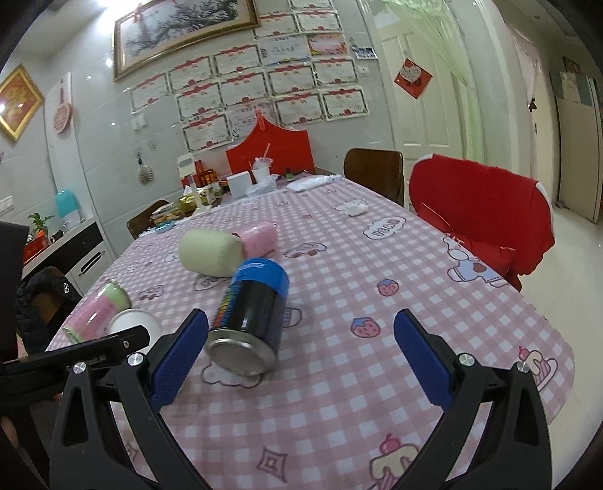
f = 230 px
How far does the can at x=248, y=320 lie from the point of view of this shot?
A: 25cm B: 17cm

B: 17cm

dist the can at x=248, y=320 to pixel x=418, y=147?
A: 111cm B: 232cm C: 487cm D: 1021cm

B: 232cm

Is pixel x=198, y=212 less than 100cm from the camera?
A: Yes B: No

A: Yes

